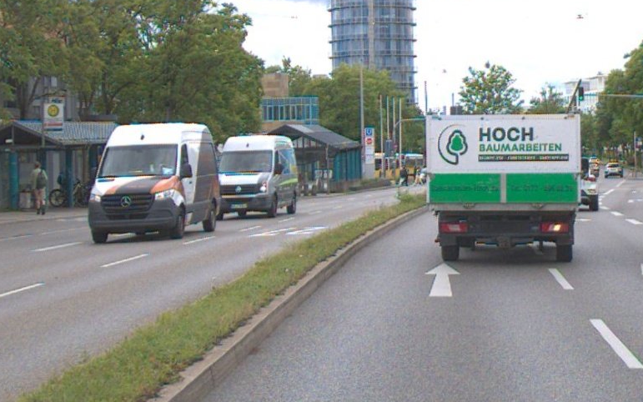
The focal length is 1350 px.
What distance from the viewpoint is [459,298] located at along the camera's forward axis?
15.0 meters

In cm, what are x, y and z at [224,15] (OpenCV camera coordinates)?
(-536, -985, 7565)

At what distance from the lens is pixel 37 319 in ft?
46.3

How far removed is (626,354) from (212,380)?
11.3 ft

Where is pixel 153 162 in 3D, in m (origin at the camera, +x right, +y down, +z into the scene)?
(-3.97, -0.89, 32.73)

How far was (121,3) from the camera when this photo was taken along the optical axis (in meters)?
80.9

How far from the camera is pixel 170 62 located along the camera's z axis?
2927 inches

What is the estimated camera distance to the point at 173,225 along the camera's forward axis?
3055 cm

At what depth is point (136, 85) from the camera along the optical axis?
79186 millimetres

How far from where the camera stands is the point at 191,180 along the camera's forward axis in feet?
104

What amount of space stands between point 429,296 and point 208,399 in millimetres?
6687

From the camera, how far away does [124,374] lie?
8557 mm

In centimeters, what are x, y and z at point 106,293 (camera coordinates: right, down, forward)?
(-260, 107, 1680)

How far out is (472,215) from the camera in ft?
62.3

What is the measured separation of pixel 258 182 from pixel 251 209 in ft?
2.85
